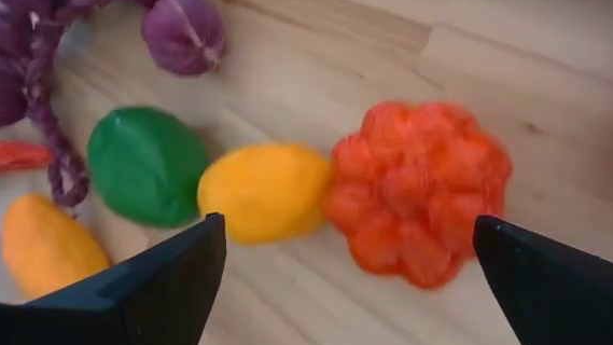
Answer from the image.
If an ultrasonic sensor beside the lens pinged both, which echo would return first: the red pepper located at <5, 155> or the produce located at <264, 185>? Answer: the produce
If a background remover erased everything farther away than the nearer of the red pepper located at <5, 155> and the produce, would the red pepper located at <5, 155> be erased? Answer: yes
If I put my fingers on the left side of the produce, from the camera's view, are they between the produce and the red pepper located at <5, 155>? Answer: yes
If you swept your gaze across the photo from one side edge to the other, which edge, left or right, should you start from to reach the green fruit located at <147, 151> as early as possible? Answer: left
